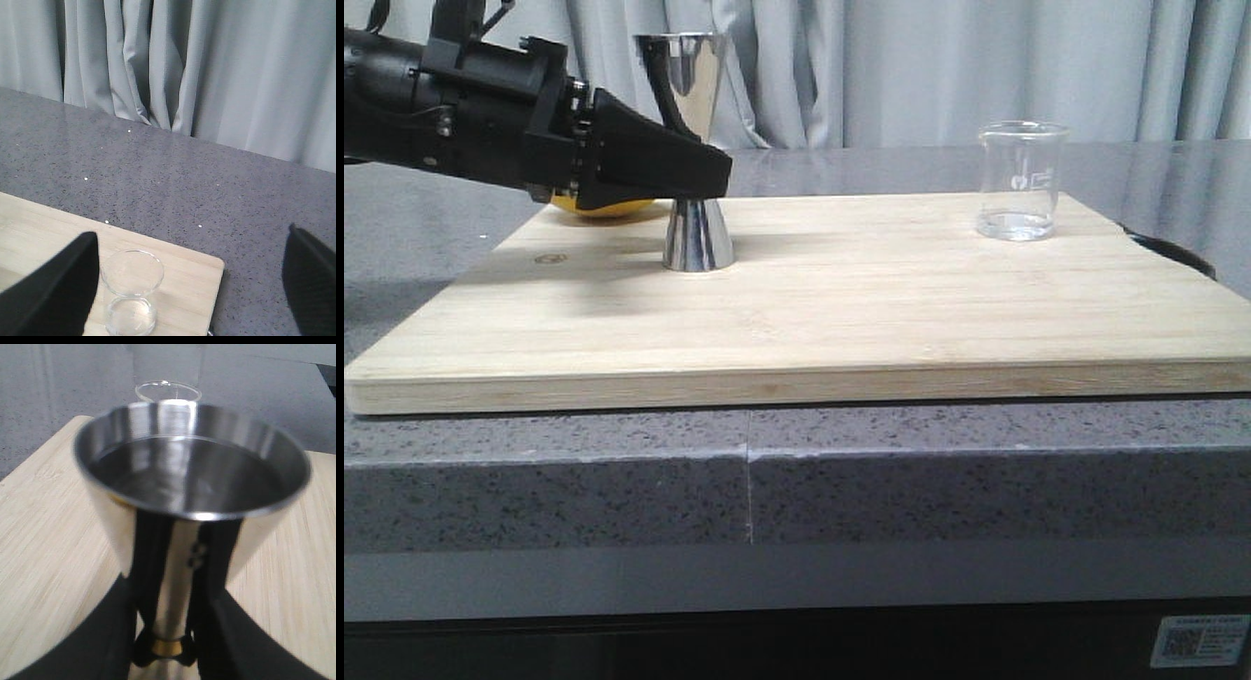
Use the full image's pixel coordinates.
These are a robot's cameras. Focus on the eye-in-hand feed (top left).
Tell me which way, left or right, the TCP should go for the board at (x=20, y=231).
Left.
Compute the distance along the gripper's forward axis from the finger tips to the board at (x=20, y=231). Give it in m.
Looks like 0.228 metres.
